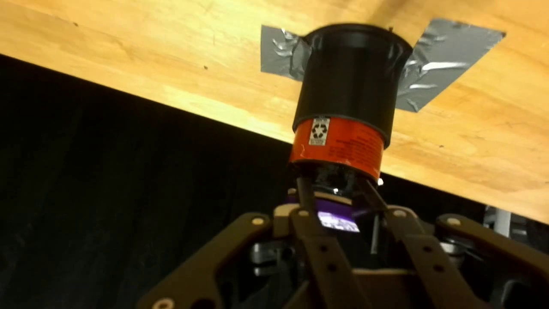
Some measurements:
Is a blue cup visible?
No.
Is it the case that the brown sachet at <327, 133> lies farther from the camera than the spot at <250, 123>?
I can't find the brown sachet in this picture.
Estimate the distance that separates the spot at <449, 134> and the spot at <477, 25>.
18.1 cm.
